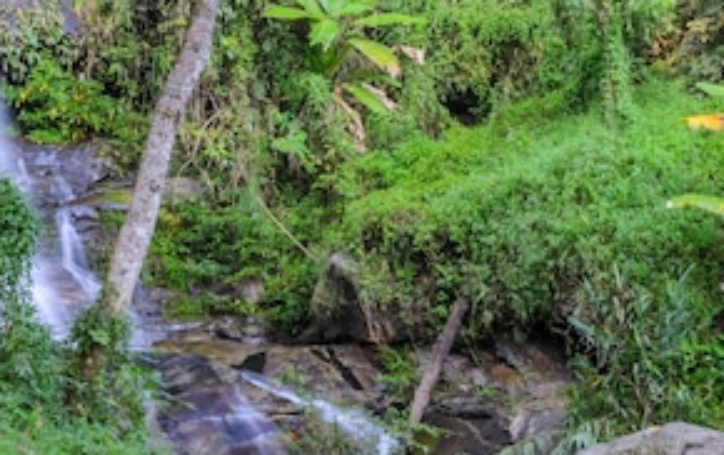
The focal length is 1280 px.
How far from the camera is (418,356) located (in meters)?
15.4

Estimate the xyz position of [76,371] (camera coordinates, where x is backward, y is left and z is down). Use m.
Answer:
(-10.41, 2.31, 1.15)

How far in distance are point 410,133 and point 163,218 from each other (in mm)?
3750

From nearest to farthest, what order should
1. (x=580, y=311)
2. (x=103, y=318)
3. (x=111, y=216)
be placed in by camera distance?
(x=103, y=318), (x=580, y=311), (x=111, y=216)

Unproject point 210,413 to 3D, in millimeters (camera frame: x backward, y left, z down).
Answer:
(-13422, 1567, 1920)

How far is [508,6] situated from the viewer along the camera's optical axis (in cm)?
1957

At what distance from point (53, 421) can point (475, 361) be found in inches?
258

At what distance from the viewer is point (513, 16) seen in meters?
19.3

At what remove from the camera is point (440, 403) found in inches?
577

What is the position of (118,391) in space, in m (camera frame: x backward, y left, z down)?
(-10.61, 2.00, 1.34)

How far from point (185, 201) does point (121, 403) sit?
779 cm

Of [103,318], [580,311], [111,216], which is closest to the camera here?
[103,318]

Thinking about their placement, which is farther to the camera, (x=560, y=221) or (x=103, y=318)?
(x=560, y=221)

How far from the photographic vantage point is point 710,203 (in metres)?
13.3

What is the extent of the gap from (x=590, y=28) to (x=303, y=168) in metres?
4.59

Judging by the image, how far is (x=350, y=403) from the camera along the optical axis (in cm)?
1458

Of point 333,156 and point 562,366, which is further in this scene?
point 333,156

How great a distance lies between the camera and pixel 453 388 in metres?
15.0

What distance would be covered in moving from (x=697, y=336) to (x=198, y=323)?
653 centimetres

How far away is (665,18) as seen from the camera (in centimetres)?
1768

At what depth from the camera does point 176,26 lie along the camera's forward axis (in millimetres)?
17380

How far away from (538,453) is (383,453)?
1541mm

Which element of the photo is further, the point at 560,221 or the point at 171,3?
the point at 171,3
